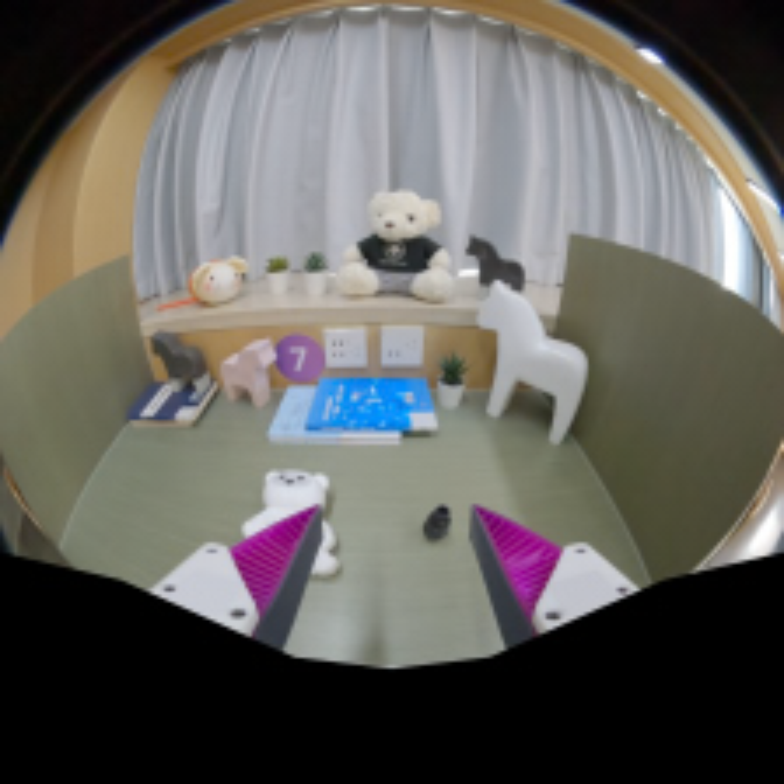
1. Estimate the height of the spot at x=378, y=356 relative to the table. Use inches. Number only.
3.3
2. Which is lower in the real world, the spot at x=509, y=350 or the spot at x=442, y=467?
spot at x=442, y=467
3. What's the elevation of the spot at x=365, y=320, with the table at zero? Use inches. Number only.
6.5
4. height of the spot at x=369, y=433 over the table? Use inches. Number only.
0.7
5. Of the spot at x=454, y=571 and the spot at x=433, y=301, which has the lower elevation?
spot at x=454, y=571
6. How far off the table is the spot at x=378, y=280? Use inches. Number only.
9.3
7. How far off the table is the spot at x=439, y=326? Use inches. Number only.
6.1
